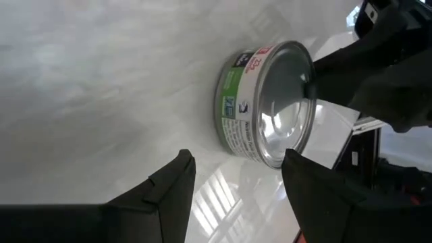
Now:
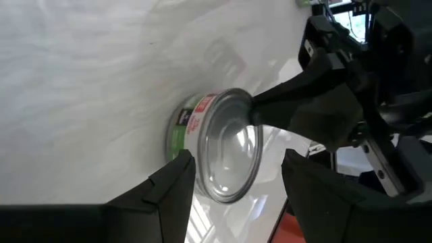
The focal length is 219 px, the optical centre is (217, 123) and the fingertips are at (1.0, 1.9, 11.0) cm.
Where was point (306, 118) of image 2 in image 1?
[370, 93]
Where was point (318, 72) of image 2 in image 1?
[387, 33]
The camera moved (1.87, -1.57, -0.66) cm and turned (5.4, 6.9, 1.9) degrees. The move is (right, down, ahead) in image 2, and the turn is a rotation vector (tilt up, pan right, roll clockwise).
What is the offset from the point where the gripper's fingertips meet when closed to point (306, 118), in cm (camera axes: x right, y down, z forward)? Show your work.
Match in image 1: (370, 93)
Lens distortion: small
Corrected for the turn = (370, 93) rotated by (-5.4, -6.9, -1.9) degrees = (332, 111)
Parallax in x = 332 - 306 = 26 px
Pixels from centre = 332 - 217 = 115 px
Depth = (focal length × move right - pixels from centre × move ahead) / parallax = (219 × 1.87 - 115 × (-0.66)) / 26 = (409.53 - (-75.9)) / 26 = 485.43 / 26 = 18.7 cm
Right of the camera = (x - centre x) × depth / focal length = (306 - 217) × 18.7 / 219 = 7.6 cm
Down from the camera = (y - centre y) × depth / focal length = (118 - 123) × 18.7 / 219 = -0.4 cm
Offset = (right, down, depth) - fingertips = (7.6, -0.4, 18.7) - (1.0, 1.9, 11.0) = (6.6, -2.3, 7.7) cm
Would the fingertips close on that exact spot? no
